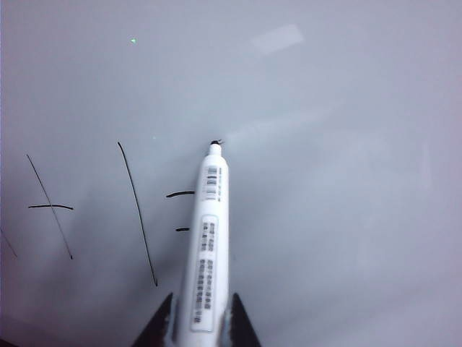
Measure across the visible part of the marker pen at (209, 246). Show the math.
Real span ~ 1.4 cm
Opposite edges: (190, 244), (229, 250)
Span in pixels = sqrt((229 - 190)**2 + (250 - 244)**2) = 39 px
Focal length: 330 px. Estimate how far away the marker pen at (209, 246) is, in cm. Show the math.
Depth = focal length * real span / span in pixels = 330 * 1.4 / 39 = 11.8 cm
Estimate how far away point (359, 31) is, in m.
0.129
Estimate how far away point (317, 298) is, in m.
0.199
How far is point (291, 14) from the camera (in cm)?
13.7
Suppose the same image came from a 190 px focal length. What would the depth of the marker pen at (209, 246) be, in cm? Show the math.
Depth = focal length * real span / span in pixels = 190 * 1.4 / 39 = 6.8 cm
